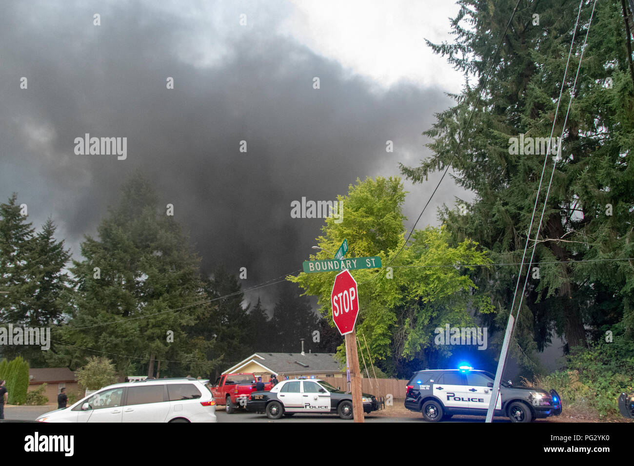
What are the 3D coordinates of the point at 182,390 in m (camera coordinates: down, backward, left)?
(3.90, -10.74, 3.32)

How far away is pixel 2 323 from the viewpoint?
49.8 metres

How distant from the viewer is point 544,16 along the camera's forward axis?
25906 mm

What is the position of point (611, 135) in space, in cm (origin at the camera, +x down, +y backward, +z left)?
(-490, -2180, -1475)

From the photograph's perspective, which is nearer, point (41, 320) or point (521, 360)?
point (521, 360)

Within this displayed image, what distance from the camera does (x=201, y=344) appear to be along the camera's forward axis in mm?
51656

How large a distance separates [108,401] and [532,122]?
76.9ft

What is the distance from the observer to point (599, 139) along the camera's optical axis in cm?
2330

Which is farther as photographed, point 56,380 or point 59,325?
point 59,325

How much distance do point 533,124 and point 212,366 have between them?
1657 inches

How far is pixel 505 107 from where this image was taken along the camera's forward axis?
27.9 meters

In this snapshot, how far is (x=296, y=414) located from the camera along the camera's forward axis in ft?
66.4

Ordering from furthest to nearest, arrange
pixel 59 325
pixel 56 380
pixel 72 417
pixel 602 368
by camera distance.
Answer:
pixel 59 325, pixel 56 380, pixel 602 368, pixel 72 417

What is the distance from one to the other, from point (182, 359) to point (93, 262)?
45.8 ft

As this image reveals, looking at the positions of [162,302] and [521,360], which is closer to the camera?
[521,360]

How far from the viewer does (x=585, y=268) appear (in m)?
20.6

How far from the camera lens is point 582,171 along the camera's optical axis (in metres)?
22.2

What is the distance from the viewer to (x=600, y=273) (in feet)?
66.6

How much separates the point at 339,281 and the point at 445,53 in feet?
83.5

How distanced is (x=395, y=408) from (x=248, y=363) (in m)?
24.4

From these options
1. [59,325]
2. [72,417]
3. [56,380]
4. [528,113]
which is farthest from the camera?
[59,325]

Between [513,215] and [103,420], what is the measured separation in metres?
23.4

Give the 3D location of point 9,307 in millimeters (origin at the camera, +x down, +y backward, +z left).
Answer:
(8606, -50312, 35636)
